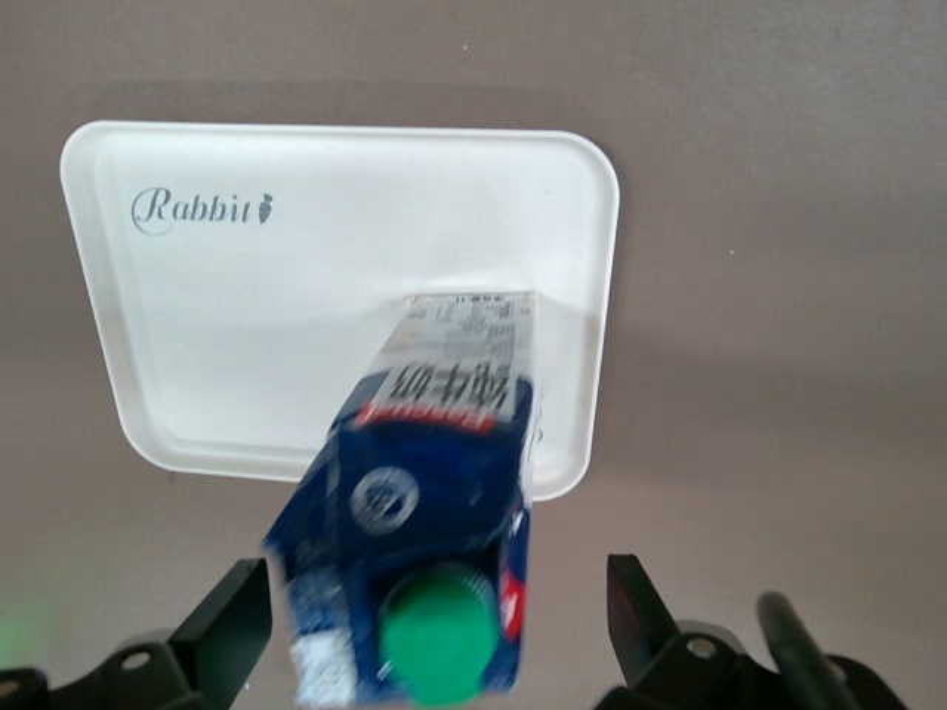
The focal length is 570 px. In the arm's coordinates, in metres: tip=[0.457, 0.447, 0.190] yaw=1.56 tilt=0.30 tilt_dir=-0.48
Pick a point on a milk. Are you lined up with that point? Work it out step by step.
Milk: at (446, 445)
Where the gripper would land: (439, 565)
Offset right in the image ≈ 0.000 m
Offset up in the image ≈ 0.028 m
Image right, in the arm's axes = (cos(yaw), sin(yaw)) = (cos(1.56), sin(1.56)) = (0.011, 1.000)
Image up, in the arm's axes = (-sin(yaw), cos(yaw)) = (-1.000, 0.011)
Move = offset right × image right + offset up × image up = 0.000 × (0.011, 1.000) + 0.028 × (-1.000, 0.011) = (-0.028, 0.000) m
Goal = tip + move = (0.457, 0.447) + (-0.028, 0.000) = (0.429, 0.447) m
Length of the move = √((-0.028)² + 0.000²) = 0.028 m
Lined up (within 0.02 m)? 0.028 ≥ 0.02, so no
